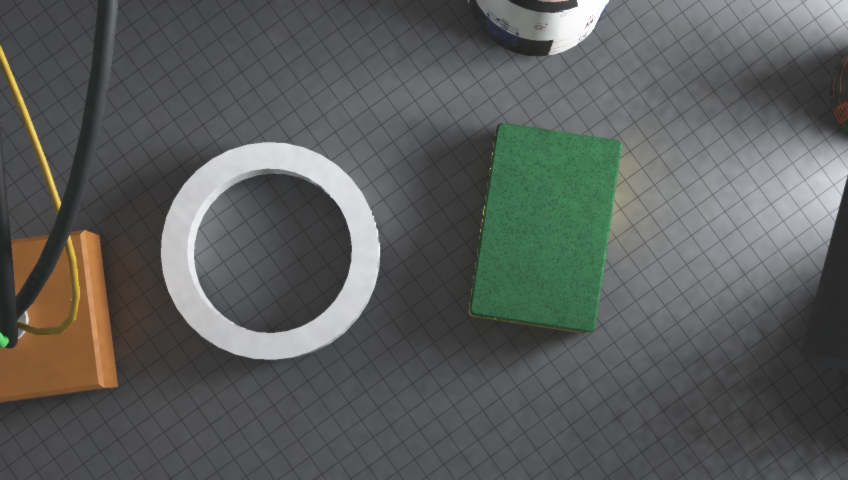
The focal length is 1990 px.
### Give me the depth of the spot at pixel [672, 363]. Use cm.
93.8cm

### What's the depth of the sponge near [545, 228] in this frame (cm)?
91.1cm

### Give me the range from the camera to the spot at pixel [149, 148]. Use cm.
94.6cm

### please estimate depth for the spot at pixel [382, 380]
Use cm.
93.8cm

### what depth is the spot at pixel [720, 295] at
Use cm.
93.9cm

### Could you estimate how far the spot at pixel [59, 2] is from the camera (cm)?
95.1cm

### The spot at pixel [672, 363] from the sponge near [545, 228], distance (cm)?
9.2cm

